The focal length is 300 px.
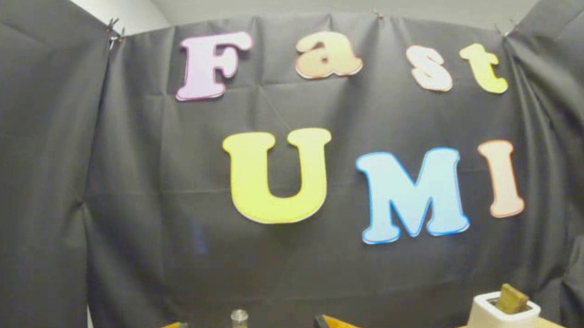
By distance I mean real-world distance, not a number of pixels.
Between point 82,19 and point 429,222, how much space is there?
1.64 meters

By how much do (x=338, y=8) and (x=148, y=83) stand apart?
84.77 inches

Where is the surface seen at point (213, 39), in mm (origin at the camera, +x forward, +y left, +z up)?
(1103, 316, 601)

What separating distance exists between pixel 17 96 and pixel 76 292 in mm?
789

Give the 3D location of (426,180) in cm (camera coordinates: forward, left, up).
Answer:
(86.7, -43.3, -5.7)

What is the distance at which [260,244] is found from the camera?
2.776 ft

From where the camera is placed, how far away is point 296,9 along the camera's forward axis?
2.51 m

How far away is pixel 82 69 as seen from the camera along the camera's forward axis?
930mm

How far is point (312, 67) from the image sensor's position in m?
1.03

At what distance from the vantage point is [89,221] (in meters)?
0.86

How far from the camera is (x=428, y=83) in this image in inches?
38.84

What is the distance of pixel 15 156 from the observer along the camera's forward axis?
23.21 inches

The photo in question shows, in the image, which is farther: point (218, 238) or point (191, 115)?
point (191, 115)

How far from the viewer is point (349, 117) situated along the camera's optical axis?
95.5cm

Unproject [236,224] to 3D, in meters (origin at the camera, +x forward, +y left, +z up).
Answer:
(0.866, 0.169, -0.209)

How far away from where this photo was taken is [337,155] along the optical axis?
3.008 ft

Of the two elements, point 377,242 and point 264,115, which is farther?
point 264,115

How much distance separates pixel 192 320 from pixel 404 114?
105.4cm

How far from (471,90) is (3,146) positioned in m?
1.64

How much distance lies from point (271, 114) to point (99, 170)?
2.252ft
